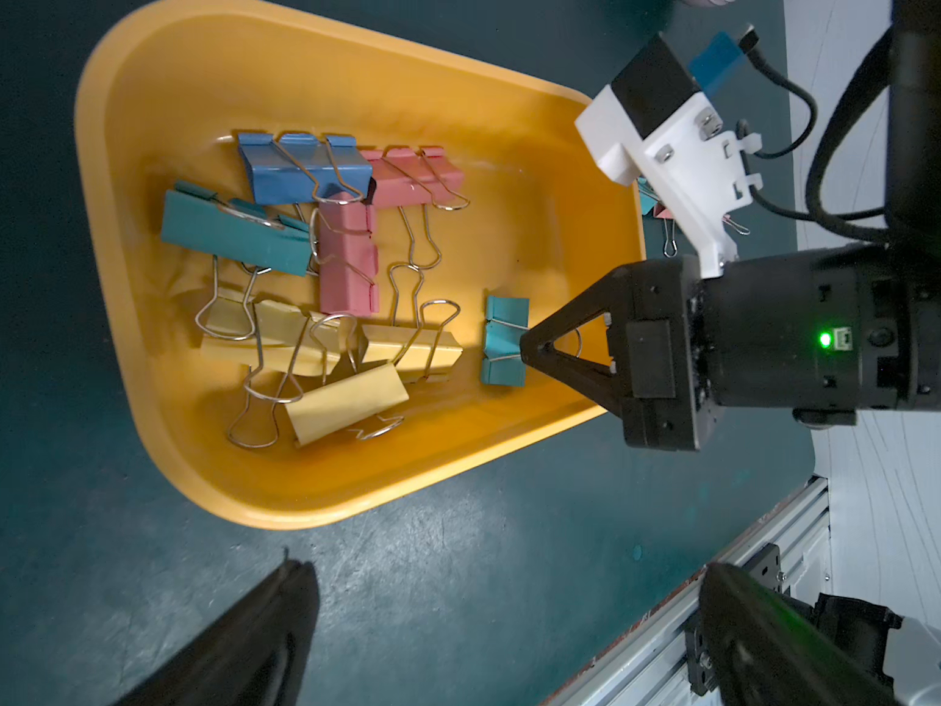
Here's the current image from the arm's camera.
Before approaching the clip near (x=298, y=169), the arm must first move 3.6 inches left and 3.0 inches up.
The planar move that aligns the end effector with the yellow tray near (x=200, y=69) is 4.1 inches left and 4.2 inches up.
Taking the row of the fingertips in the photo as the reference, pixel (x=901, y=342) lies above it.
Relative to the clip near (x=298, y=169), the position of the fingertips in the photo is lower.
